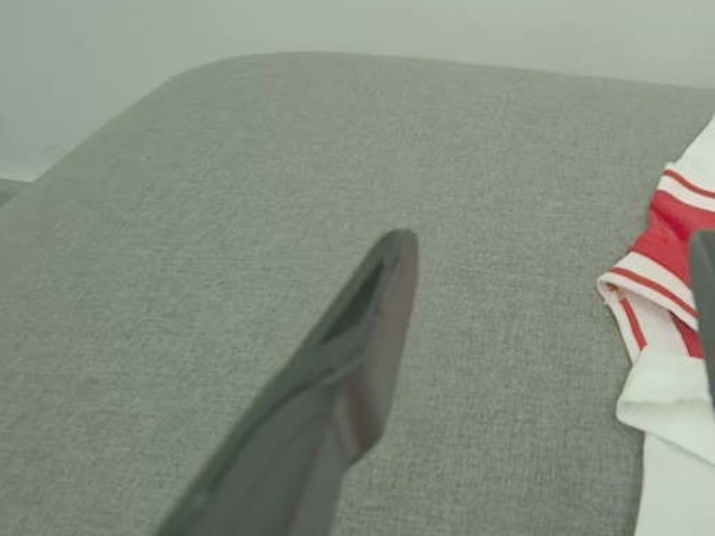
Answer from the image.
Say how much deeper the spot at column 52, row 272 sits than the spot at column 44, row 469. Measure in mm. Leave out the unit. 75
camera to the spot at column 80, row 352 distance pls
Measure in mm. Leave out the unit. 286
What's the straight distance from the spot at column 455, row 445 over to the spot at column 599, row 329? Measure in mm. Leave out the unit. 68
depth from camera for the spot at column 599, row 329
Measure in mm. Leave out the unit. 246
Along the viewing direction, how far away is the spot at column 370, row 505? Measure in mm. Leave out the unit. 218
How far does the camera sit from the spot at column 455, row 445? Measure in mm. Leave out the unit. 225
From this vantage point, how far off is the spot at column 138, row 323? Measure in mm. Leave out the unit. 292
